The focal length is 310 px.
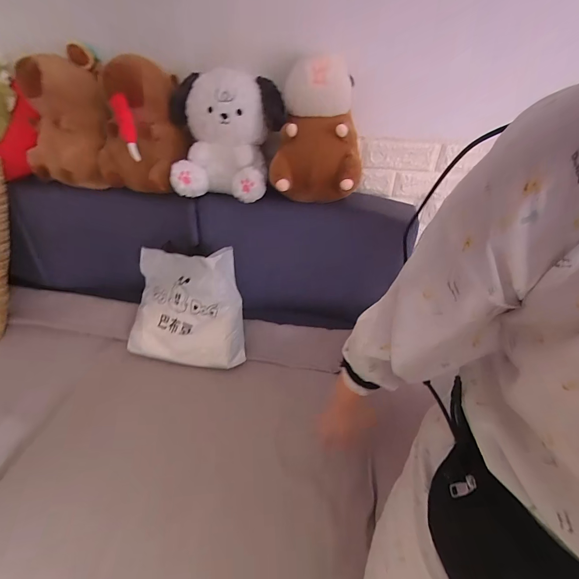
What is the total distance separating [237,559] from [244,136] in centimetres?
84.1

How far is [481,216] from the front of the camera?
201 mm

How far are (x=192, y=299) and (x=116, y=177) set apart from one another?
34.6cm

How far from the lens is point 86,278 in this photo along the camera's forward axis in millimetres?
1008

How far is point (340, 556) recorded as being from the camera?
0.539m

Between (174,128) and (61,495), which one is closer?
(61,495)

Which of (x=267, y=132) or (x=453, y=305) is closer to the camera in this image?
(x=453, y=305)

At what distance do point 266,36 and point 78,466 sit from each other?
0.902 metres

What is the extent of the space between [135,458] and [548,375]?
70.6 centimetres

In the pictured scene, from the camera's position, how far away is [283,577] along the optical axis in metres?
0.527

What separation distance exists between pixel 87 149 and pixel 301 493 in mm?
907

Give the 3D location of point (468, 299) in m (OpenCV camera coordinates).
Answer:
(0.130, 0.007, 0.227)

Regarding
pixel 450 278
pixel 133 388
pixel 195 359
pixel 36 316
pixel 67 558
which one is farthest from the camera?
pixel 36 316

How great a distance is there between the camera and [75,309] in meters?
0.949

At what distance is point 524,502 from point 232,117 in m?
0.762

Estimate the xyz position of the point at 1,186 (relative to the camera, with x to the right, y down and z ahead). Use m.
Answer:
(-0.706, -0.252, 0.763)

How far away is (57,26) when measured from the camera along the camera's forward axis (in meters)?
0.753

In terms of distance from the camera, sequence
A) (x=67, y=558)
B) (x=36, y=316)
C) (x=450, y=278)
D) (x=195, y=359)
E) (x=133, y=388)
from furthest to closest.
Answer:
1. (x=36, y=316)
2. (x=195, y=359)
3. (x=133, y=388)
4. (x=67, y=558)
5. (x=450, y=278)

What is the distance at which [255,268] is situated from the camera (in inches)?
35.62

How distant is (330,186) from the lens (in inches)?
27.89

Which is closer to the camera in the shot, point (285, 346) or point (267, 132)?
point (267, 132)

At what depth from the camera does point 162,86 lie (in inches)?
27.15

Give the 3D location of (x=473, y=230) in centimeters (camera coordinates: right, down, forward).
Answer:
(12.3, -3.9, 20.8)
